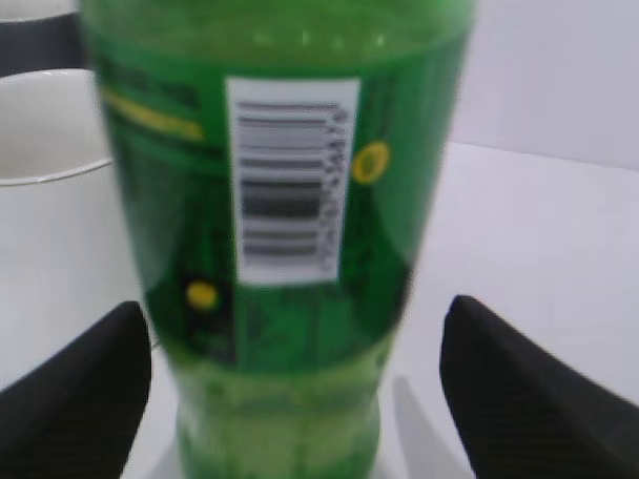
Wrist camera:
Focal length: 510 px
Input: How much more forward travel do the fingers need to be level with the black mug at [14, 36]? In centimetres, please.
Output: 19.4 cm.
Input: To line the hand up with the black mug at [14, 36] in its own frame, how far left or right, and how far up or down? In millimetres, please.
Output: Left 146 mm, up 55 mm.
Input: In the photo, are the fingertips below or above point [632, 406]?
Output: Above.
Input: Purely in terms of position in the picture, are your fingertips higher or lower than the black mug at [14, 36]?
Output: Lower.
